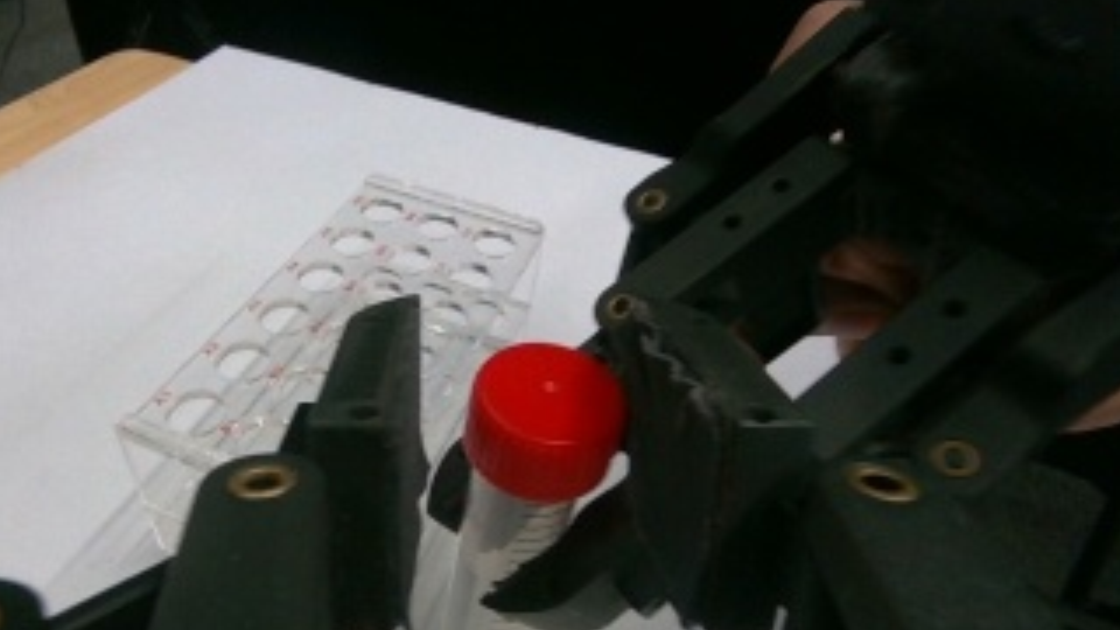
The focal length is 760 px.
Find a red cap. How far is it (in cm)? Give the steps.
Pixel: (544, 421)
Edge pixels: (469, 409), (620, 437)
Apparent size = sqrt((620 - 469)^2 + (437 - 409)^2) = 154 px
Real size ≈ 2.1 cm
Depth = focal length * real size / apparent size = 760 * 2.1 / 154 = 10.4 cm
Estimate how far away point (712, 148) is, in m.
0.145
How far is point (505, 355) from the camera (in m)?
0.108
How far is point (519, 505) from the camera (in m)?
0.105
